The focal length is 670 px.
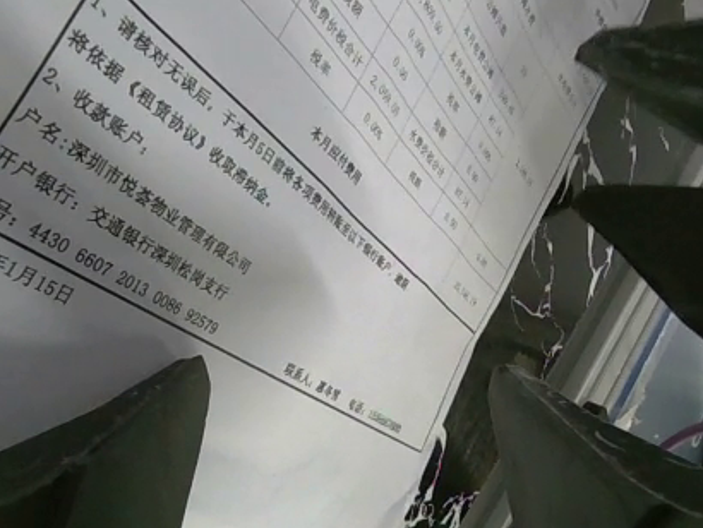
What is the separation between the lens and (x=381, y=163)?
0.183 meters

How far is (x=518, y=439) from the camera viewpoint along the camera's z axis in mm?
123

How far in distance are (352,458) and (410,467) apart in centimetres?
3.7

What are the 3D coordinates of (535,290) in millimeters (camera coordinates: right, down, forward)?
(77, 11, 277)

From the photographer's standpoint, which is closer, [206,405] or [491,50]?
[206,405]

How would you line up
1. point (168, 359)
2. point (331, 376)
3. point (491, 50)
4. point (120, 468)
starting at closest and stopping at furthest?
point (120, 468)
point (168, 359)
point (331, 376)
point (491, 50)

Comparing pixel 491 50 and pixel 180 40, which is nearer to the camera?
pixel 180 40

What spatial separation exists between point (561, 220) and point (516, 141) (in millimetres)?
60

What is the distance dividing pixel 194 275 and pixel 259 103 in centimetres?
4.0

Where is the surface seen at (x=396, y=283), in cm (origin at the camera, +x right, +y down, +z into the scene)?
(1.4, 0.6, 20.1)

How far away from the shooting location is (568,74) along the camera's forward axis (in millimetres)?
251

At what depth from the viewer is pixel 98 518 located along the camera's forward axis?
88mm

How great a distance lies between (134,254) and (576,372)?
0.268 m

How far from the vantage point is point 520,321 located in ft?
0.897

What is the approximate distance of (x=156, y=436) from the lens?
4.53 inches

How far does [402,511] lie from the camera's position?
23.7cm

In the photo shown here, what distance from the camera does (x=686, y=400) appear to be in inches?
20.94

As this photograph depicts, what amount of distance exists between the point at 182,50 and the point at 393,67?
2.54 inches

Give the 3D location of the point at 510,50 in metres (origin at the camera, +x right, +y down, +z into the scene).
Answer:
(0.051, -0.068, 0.217)

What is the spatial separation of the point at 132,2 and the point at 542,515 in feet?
0.371

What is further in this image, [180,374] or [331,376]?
[331,376]

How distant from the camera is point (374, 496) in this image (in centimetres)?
22.1

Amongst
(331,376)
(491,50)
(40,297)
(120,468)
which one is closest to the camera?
(120,468)
